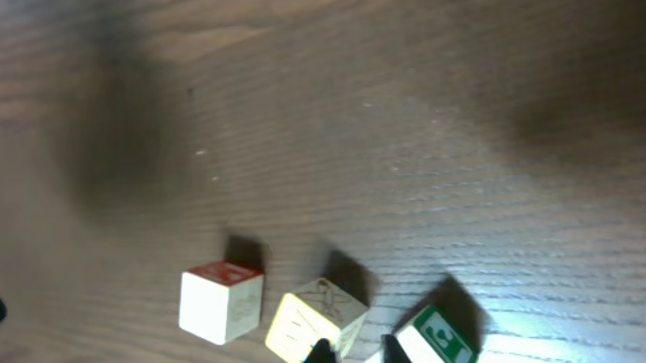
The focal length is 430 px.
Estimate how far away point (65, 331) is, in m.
0.322
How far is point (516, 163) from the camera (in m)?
0.162
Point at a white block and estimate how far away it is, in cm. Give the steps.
Location: (219, 285)
Edge pixels: (217, 344), (223, 262)
Apparent size = sqrt((223 - 217)^2 + (344 - 262)^2) = 82 px
True size: about 4.2 cm
Depth = focal length * true size / apparent size = 430 * 4.2 / 82 = 22.0 cm
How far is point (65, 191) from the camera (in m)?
0.302
